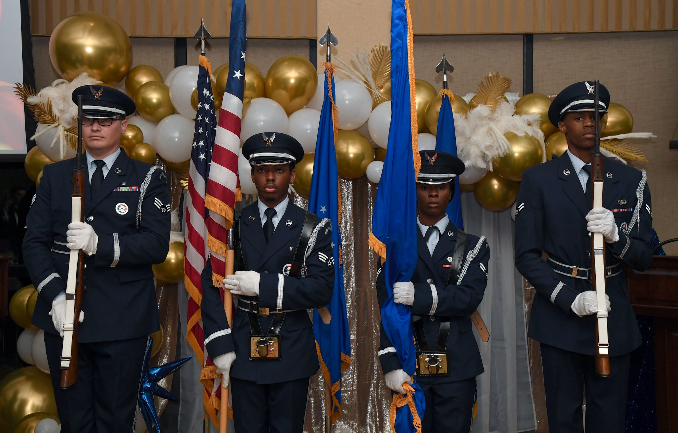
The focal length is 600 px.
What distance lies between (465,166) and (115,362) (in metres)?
2.26

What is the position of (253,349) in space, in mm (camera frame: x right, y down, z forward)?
(-346, 539, 2422)

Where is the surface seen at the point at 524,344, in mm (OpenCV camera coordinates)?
(1297, 893, 4184)

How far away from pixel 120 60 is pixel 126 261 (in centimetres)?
178

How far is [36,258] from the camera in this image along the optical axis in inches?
94.7

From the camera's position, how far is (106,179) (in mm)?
2533

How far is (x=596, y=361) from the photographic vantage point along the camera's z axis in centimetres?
231

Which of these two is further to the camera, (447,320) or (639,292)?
(639,292)

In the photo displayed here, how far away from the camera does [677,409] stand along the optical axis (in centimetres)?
291

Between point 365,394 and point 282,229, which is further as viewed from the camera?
point 365,394

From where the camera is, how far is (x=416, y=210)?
2.58m

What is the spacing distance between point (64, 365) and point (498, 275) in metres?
2.90

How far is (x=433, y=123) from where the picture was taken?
12.0ft

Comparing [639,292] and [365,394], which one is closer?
[639,292]

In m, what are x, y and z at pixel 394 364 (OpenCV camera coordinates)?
(0.23, 0.61, 2.45)

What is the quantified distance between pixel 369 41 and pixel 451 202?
5.63 feet

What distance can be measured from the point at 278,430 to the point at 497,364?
2.19 m

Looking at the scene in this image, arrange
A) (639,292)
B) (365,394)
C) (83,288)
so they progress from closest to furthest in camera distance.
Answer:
(83,288) < (639,292) < (365,394)

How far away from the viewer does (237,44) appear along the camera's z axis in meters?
2.89

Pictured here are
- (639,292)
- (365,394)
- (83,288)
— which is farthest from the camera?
(365,394)

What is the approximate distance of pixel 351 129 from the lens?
12.6ft

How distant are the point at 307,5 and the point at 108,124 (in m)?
2.51

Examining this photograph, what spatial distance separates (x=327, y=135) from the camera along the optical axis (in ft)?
11.1
